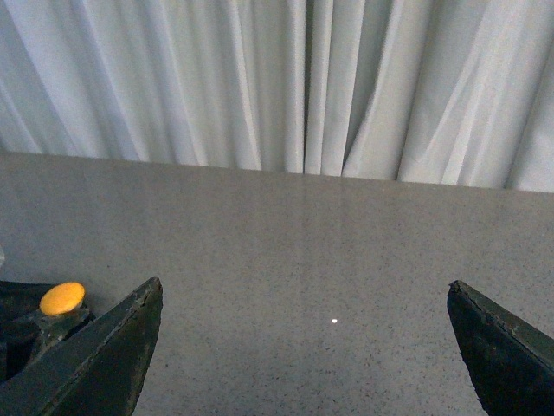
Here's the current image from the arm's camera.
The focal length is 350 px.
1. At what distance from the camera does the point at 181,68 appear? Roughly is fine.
Close to 63 centimetres.
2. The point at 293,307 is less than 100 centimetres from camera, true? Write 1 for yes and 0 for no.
1
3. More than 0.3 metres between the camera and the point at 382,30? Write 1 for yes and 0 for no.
1
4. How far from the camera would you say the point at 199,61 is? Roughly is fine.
That's 64 centimetres.
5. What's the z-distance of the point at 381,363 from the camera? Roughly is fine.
Maybe 34 centimetres.
